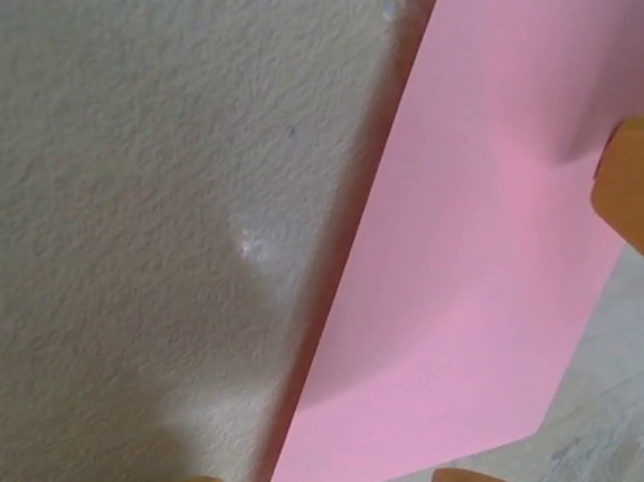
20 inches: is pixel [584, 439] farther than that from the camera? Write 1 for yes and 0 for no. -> 0
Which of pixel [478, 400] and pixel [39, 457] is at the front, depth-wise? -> Pixel [39, 457].
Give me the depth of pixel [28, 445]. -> Approximately 2.9 inches.
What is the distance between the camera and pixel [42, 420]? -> Approximately 2.9 inches.
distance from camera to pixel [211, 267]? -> Approximately 3.2 inches.
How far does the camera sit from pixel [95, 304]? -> Approximately 2.8 inches.
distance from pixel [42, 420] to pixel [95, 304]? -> Approximately 0.7 inches.
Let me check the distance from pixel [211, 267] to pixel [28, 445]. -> Approximately 1.3 inches.
